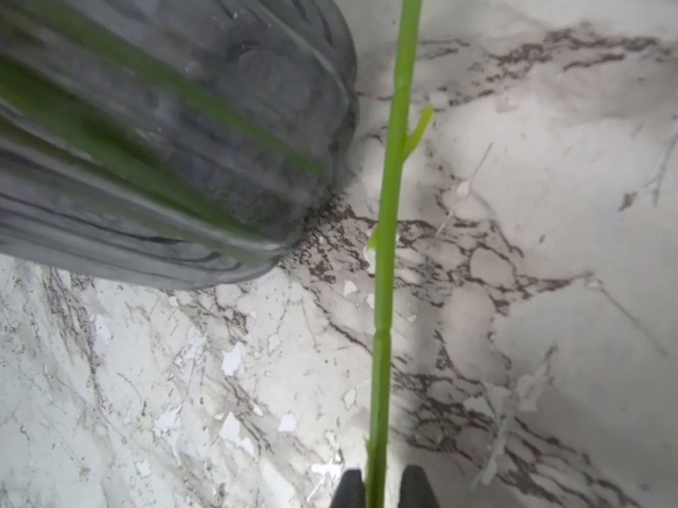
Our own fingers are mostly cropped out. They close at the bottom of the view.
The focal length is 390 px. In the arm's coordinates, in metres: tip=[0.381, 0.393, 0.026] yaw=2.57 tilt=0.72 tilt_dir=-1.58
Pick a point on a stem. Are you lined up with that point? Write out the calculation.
Stem: at (381, 358)
Spot straight below the gripper: (384, 484)
Offset right in the image ≈ -0.002 m
Offset up in the image ≈ 0.029 m
Image right, in the arm's axes = (cos(yaw), sin(yaw)) = (cos(2.57), sin(2.57)) = (-0.841, 0.541)
Image up, in the arm's axes = (-sin(yaw), cos(yaw)) = (-0.541, -0.841)
Move = offset right × image right + offset up × image up = -0.002 × (-0.841, 0.541) + 0.029 × (-0.541, -0.841) = (-0.014, -0.025) m
Goal = tip + move = (0.381, 0.393) + (-0.014, -0.025) = (0.367, 0.368) m
Length of the move = √((-0.014)² + (-0.025)²) = 0.029 m
Lined up (within 0.02 m)? 0.029 ≥ 0.02, so no
